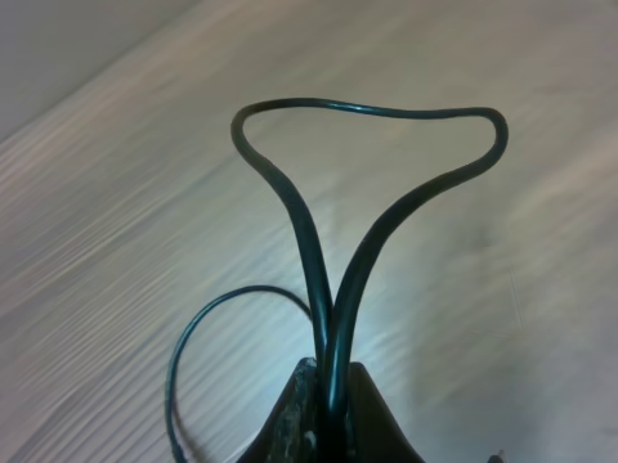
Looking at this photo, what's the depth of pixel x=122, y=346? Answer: Around 36.1 cm.
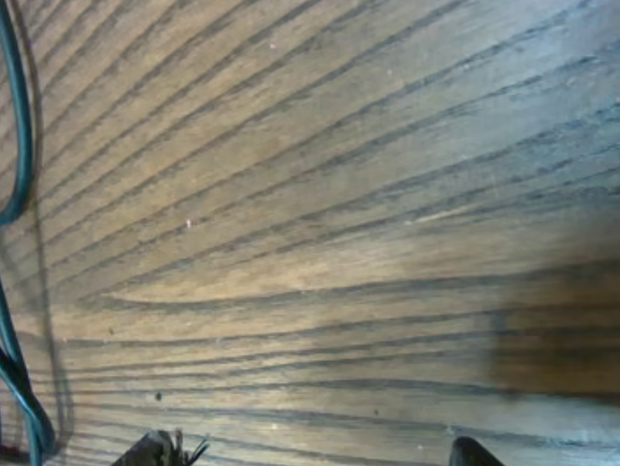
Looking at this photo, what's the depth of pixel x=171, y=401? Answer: Around 16.8 cm.
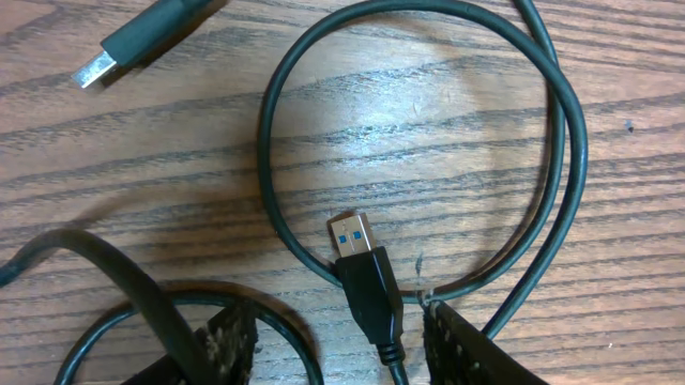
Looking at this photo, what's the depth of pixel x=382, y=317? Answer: Around 11.0 cm.
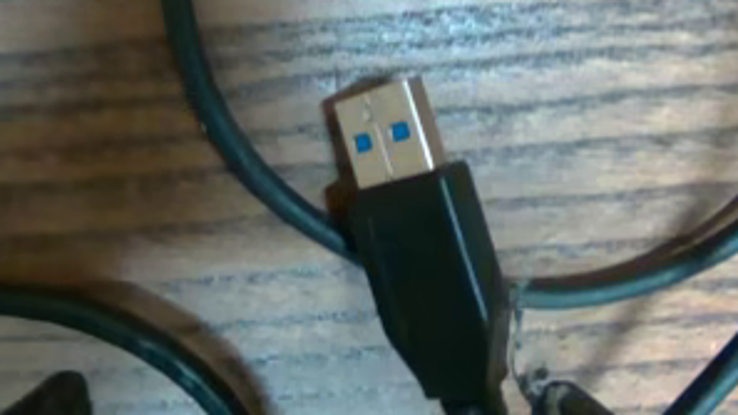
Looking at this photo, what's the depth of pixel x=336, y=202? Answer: Around 11.5 cm.
